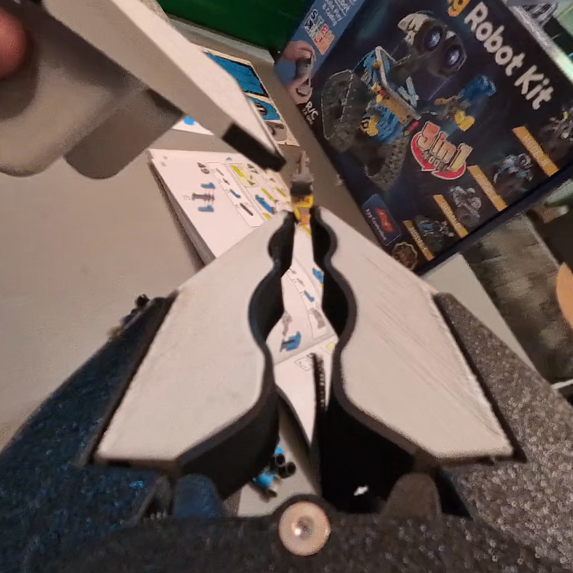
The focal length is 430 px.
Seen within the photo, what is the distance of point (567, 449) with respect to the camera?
6.4 cm

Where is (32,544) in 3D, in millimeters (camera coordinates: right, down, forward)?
(-32, 32, 58)

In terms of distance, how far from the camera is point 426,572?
0.162ft

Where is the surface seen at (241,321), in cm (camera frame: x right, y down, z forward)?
(-0.9, 0.7, 8.9)

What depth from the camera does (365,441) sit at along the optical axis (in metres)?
0.071

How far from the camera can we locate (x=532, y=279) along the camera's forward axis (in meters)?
2.911

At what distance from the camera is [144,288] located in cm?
26.3

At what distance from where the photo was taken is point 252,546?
5.3cm

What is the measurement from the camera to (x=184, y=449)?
6.7 cm

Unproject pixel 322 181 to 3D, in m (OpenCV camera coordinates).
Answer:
(0.041, -0.115, 0.451)

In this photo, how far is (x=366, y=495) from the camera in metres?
0.249

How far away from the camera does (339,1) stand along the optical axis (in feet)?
1.394
